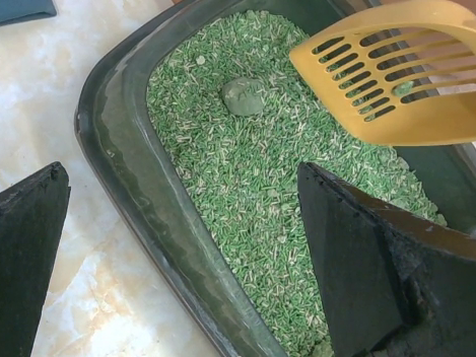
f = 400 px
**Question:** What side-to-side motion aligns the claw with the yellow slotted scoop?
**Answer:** Right: 4.8 inches.

